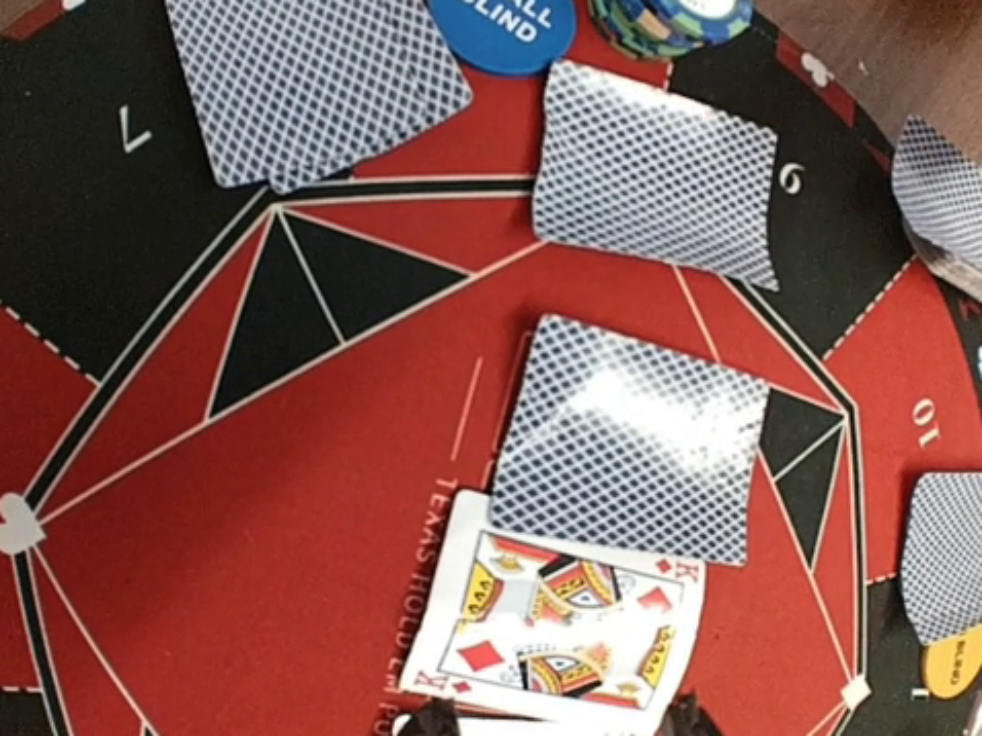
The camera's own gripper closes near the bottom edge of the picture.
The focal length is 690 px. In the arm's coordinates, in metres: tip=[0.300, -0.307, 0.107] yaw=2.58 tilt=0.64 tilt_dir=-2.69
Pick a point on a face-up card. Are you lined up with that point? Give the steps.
Face-up card: at (541, 628)
Going straight down, the gripper lands at: (445, 608)
Error right in the image ≈ 0.026 m
Error up in the image ≈ -0.008 m
Image right, in the arm's axes = (cos(yaw), sin(yaw)) = (cos(2.58), sin(2.58)) = (-0.846, 0.533)
Image up, in the arm's axes = (-sin(yaw), cos(yaw)) = (-0.533, -0.846)
Move = error right × image right + error up × image up = 0.026 × (-0.846, 0.533) + (-0.008) × (-0.533, -0.846) = (-0.018, 0.021) m
New position = tip + move = (0.300, -0.307) + (-0.018, 0.021) = (0.282, -0.286) m
Distance to move = √((-0.018)² + 0.021²) = 0.028 m
Lined up (within 0.02 m)? 0.028 ≥ 0.02, so no
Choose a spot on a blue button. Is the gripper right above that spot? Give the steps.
Blue button: at (500, 5)
Going straight down, the gripper lands at: (445, 608)
Error right in the image ≈ 0.012 m
Error up in the image ≈ 0.176 m
Image right, in the arm's axes = (cos(yaw), sin(yaw)) = (cos(2.58), sin(2.58)) = (-0.846, 0.533)
Image up, in the arm's axes = (-sin(yaw), cos(yaw)) = (-0.533, -0.846)
Move = error right × image right + error up × image up = 0.012 × (-0.846, 0.533) + 0.176 × (-0.533, -0.846) = (-0.104, -0.142) m
New position = tip + move = (0.300, -0.307) + (-0.104, -0.142) = (0.196, -0.449) m
Distance to move = √((-0.104)² + (-0.142)²) = 0.176 m
Lined up (within 0.02 m)? 0.176 ≥ 0.02, so no
